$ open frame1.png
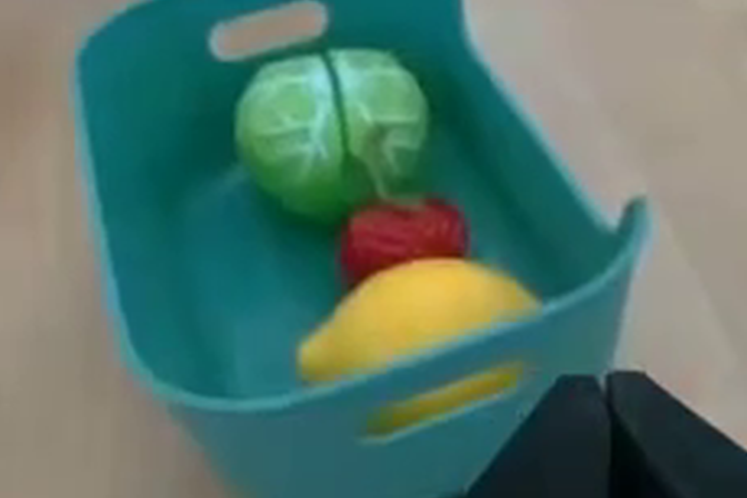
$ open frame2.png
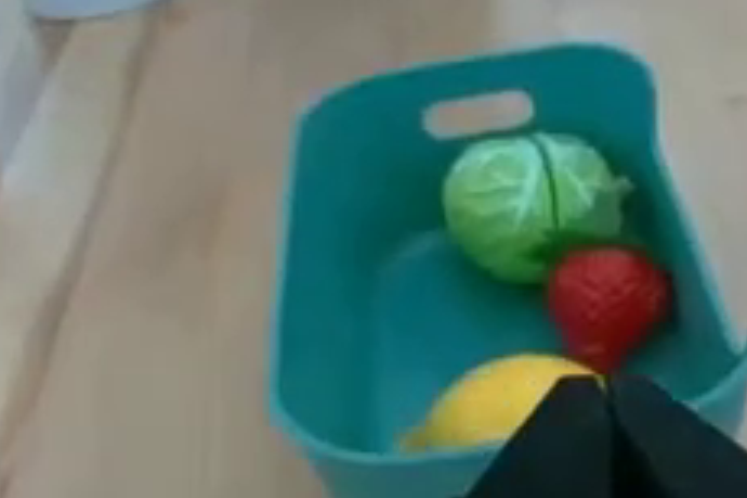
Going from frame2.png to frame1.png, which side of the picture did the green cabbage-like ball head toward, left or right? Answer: left
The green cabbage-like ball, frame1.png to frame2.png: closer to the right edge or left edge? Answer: right edge
